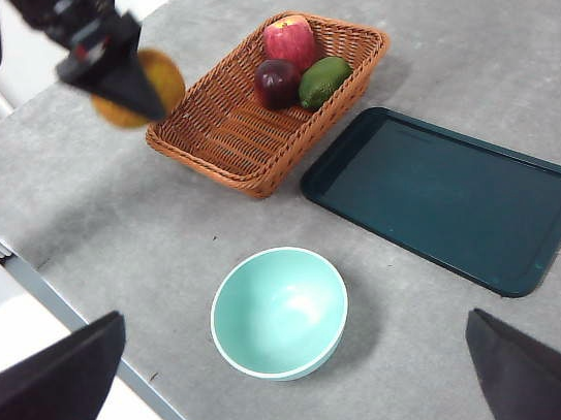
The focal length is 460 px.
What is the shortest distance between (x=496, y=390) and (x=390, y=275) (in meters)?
0.350

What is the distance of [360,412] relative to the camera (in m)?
0.381

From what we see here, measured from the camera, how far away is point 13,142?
718mm

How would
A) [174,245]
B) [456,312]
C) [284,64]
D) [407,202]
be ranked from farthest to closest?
[284,64]
[174,245]
[407,202]
[456,312]

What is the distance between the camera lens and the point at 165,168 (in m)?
0.611

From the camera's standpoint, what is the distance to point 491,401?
4.27 inches

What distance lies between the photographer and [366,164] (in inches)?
21.11

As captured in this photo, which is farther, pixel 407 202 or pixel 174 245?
pixel 174 245

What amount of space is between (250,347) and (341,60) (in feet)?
1.186

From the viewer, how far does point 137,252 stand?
1.757 feet

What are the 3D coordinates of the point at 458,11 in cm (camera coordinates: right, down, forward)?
(26.0, -29.1, 68.0)

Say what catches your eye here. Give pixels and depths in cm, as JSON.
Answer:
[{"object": "bowl", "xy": [278, 313], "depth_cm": 44.4}, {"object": "red apple", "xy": [289, 41], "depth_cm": 60.1}, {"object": "dark red fruit", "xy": [276, 82], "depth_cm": 57.4}, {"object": "green fruit", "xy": [322, 82], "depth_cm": 55.9}, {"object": "dark tray", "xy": [443, 199], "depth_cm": 48.4}]

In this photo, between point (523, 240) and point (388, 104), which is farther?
point (388, 104)

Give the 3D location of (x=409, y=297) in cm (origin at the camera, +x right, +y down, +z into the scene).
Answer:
(12.0, 8.2, 43.1)

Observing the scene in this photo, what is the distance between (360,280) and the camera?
0.454 meters

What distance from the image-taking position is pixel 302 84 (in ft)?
1.884

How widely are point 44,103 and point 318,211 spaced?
51.8 cm

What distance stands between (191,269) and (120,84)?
0.676ft
